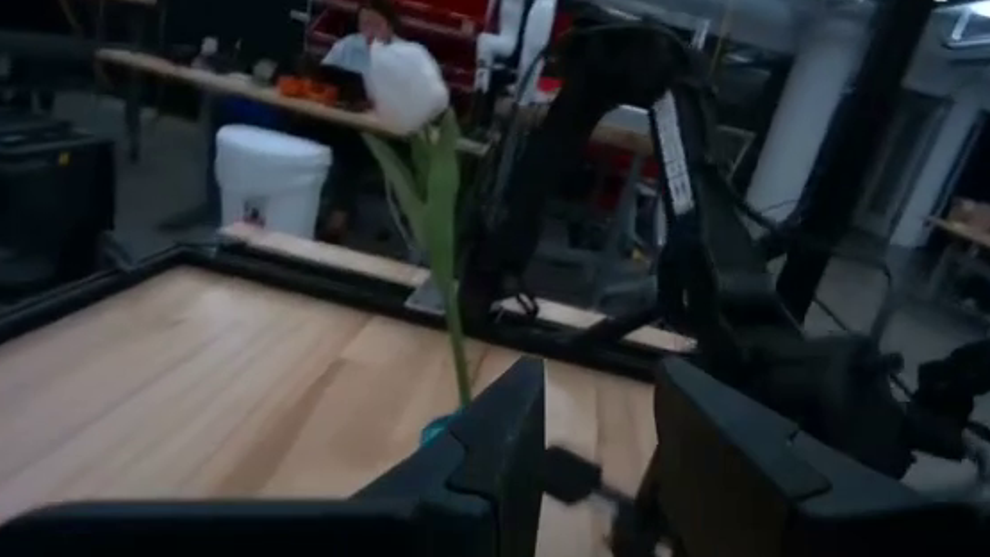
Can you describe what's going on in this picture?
A wooden tabletop with a black frame sits in a workshop, with a white tulip-like flower standing over it and a black robot arm beyond. Two dark gripper fingers reach in from the bottom of the view. Behind the table are a white bucket, a workbench with a person near it, and something red that looks like tool storage.
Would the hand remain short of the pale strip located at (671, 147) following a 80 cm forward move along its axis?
No.
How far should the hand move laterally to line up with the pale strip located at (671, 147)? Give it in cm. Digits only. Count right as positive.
+7.8
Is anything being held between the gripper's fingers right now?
No, the gripper doesn't appear to be holding anything, as there is a gap between its fingers.
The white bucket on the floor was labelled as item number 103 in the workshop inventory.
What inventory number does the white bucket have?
The white bucket is item number 103.
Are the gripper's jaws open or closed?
Open
